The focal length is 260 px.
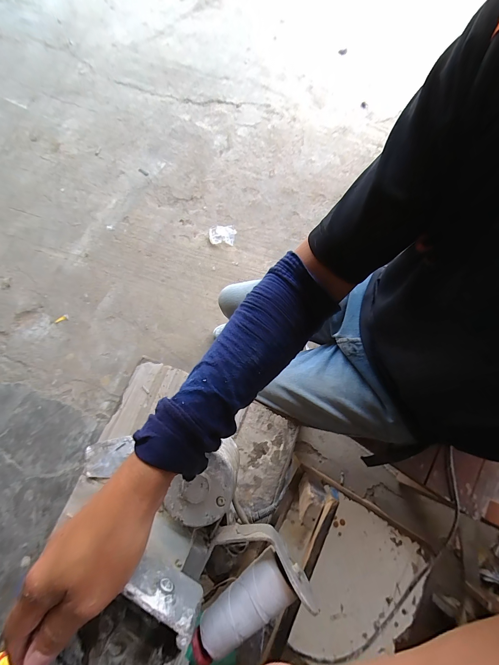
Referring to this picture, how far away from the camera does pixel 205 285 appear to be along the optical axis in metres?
1.104

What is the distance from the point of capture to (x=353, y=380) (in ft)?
1.526

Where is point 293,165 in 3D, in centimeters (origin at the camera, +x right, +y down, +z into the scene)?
(21.6, -81.7, 126.0)

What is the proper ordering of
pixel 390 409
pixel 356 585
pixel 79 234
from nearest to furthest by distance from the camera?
1. pixel 390 409
2. pixel 356 585
3. pixel 79 234

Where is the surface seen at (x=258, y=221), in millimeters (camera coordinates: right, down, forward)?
(41, -514, 1192)

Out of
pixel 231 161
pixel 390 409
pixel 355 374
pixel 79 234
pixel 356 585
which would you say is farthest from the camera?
pixel 231 161

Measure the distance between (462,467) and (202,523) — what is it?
56.9 centimetres

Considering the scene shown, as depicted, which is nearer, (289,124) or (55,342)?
(55,342)

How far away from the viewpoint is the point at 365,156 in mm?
1258

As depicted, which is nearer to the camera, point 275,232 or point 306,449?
point 306,449

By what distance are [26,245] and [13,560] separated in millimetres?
1165

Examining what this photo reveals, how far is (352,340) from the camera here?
1.536 feet

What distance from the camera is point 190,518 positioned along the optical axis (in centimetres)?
27.0

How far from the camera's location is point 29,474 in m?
0.893

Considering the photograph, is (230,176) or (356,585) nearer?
(356,585)

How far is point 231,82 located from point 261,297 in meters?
1.736

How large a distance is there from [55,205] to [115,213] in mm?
267

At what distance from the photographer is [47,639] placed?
0.164m

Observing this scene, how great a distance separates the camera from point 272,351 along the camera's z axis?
24.1 cm

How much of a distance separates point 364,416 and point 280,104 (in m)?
1.615

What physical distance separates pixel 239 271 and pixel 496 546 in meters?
1.312

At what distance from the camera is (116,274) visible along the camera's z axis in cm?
110.6

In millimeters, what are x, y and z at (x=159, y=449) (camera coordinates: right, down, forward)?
(-65, 85, 187)
